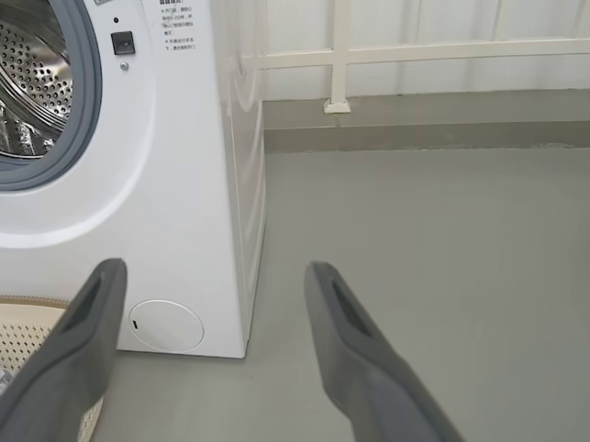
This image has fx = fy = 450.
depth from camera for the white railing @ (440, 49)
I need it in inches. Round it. 49in
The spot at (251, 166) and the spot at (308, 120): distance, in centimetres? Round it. 63cm
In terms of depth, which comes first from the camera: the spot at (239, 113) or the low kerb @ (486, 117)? the spot at (239, 113)
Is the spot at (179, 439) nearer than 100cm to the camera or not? yes
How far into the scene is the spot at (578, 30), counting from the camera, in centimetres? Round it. 122cm
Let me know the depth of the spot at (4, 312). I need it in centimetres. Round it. 60cm
